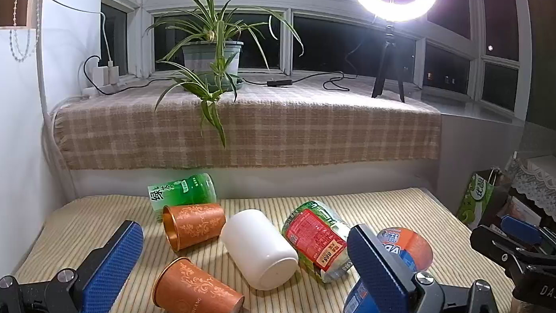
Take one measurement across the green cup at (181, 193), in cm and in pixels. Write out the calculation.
True size ≈ 11.4 cm
Edge pixels: (151, 204), (212, 183)
Size in pixels = √((212 − 151)² + (204 − 183)²) = 65 px
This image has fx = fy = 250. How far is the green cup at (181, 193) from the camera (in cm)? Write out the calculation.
Depth = focal length × true size / size in pixels = 250 × 11.4 / 65 = 43.8 cm
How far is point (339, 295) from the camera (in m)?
0.27
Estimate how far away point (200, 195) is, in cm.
41.8
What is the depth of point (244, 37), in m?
1.11
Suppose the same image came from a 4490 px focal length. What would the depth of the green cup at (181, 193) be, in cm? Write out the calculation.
Depth = focal length × true size / size in pixels = 4490 × 11.4 / 65 = 787.5 cm
